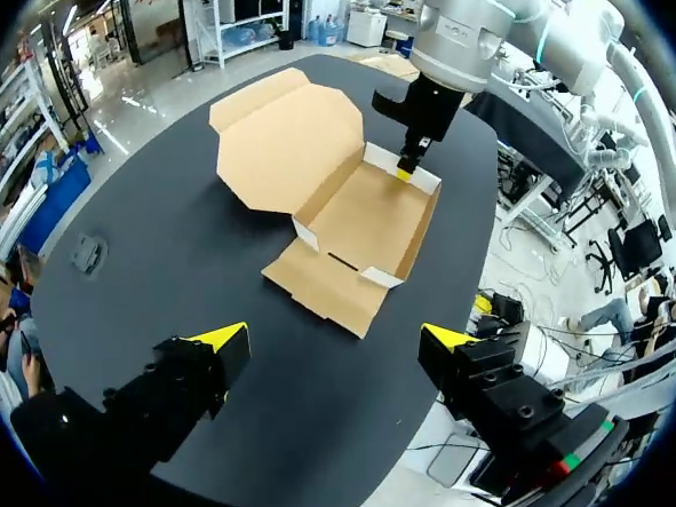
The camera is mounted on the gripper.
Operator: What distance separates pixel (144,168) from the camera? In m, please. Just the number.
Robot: 0.341
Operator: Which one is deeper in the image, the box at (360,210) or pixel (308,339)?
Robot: box at (360,210)
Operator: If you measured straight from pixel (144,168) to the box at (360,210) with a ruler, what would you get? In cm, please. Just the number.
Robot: 42.6
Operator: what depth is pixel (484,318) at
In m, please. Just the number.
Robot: 1.009
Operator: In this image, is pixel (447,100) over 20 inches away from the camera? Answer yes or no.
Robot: No.
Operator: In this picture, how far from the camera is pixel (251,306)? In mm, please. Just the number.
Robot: 271
